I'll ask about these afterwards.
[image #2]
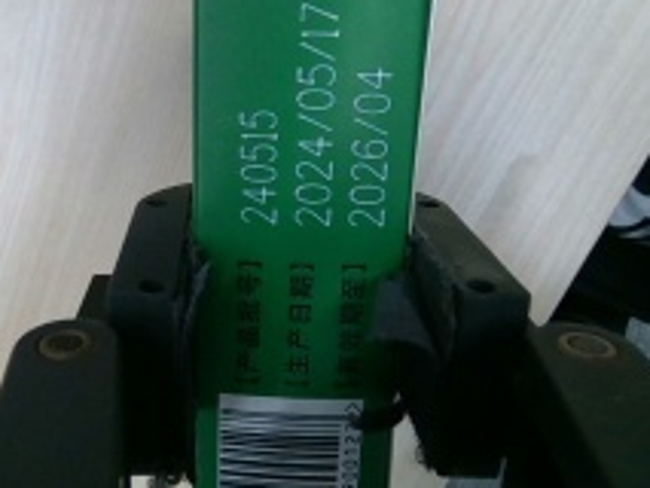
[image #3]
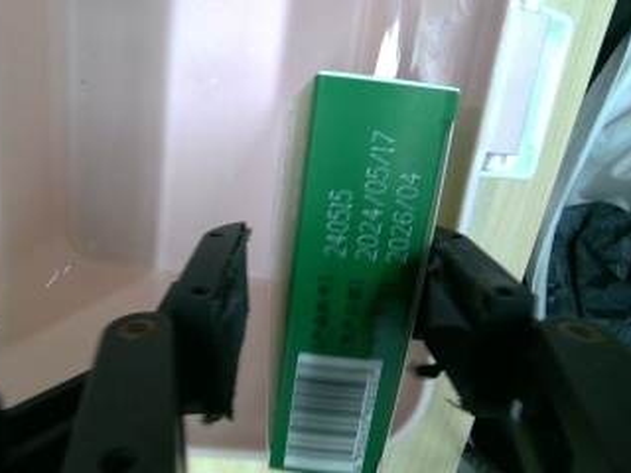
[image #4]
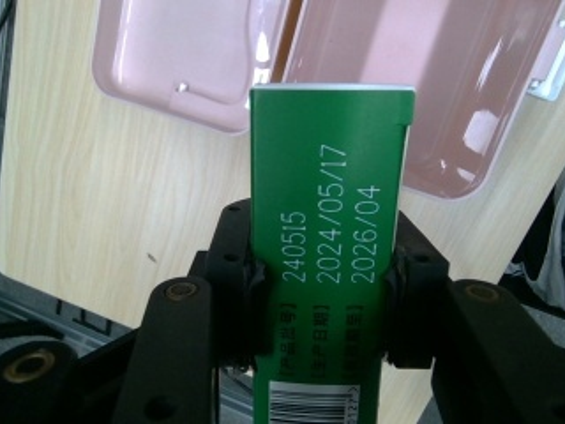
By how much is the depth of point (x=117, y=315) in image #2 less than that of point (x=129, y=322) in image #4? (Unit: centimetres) 43.3 cm.
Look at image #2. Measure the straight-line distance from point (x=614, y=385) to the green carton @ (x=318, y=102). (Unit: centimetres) Approximately 4.5 cm.
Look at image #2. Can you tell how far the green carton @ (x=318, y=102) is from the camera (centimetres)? Approximately 8.4 cm.
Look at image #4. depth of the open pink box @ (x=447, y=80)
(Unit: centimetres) Approximately 37.2 cm.
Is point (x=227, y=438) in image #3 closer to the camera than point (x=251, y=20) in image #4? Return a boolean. True
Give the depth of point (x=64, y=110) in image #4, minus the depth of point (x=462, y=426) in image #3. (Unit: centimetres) 15.2 cm.
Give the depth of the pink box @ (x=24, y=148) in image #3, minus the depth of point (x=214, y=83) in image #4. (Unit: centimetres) -12.2 cm.
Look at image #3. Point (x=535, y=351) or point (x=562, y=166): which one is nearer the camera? Point (x=535, y=351).
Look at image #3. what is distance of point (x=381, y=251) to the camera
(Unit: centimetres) Approximately 8.4 cm.
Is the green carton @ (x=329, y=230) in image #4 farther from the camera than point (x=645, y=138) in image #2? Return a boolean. False
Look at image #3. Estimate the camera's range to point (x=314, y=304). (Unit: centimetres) Approximately 8.5 cm.
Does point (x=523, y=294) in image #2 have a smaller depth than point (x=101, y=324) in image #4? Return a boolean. True
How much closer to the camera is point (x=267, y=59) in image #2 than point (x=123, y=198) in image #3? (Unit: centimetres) 13.8 cm.
